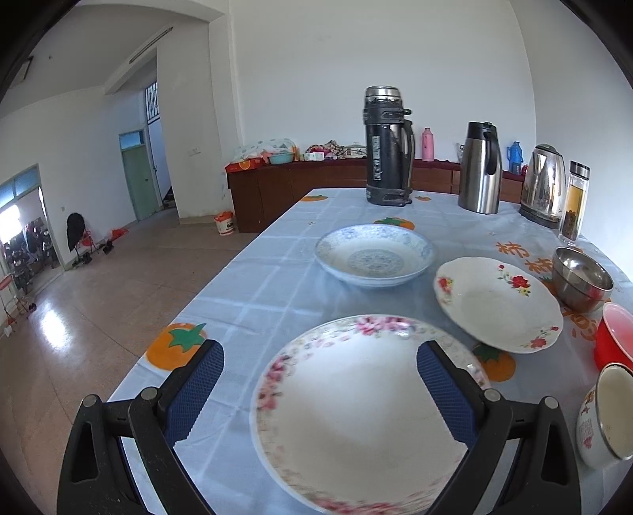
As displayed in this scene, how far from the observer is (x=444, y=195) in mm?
716

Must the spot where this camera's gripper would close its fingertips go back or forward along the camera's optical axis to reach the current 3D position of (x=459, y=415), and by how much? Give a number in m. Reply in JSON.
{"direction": "back", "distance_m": 0.067}

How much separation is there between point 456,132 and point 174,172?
4.007 metres

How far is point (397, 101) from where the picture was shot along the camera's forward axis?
0.484 metres

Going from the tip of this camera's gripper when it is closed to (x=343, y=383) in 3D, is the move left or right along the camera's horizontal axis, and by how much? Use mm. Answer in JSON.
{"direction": "right", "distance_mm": 20}

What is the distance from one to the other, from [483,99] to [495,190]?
234.0cm

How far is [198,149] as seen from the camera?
2.886m

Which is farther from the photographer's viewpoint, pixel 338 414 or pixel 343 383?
pixel 343 383

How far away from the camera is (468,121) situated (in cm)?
184.0

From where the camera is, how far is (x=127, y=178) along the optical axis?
393.0 centimetres

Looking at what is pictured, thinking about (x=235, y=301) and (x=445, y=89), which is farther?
(x=445, y=89)

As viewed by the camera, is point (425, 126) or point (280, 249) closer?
point (280, 249)

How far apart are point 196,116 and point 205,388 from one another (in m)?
3.798

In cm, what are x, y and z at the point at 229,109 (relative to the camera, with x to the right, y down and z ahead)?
(-115.1, -209.6, 245.6)

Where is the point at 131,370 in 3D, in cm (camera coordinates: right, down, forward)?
(-21.8, 11.4, 20.4)

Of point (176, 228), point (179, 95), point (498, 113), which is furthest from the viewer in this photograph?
point (176, 228)

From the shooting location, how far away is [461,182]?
0.583m

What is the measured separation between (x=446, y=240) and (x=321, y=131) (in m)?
2.521

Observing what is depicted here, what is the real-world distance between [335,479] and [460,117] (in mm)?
2888

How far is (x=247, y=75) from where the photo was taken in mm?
2205

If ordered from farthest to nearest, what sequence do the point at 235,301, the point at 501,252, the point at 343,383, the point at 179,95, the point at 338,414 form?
the point at 179,95 > the point at 501,252 > the point at 235,301 > the point at 343,383 > the point at 338,414

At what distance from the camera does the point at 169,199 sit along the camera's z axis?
493.9cm

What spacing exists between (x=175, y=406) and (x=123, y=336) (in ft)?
6.714

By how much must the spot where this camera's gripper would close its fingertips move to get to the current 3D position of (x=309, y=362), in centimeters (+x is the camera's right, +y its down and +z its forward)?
(-0.8, 4.3, 7.1)

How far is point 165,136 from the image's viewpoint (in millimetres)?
2895

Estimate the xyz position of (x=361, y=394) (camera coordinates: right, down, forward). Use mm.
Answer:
(34, 98, 177)

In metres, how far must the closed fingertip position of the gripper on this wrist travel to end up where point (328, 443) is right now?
0.087
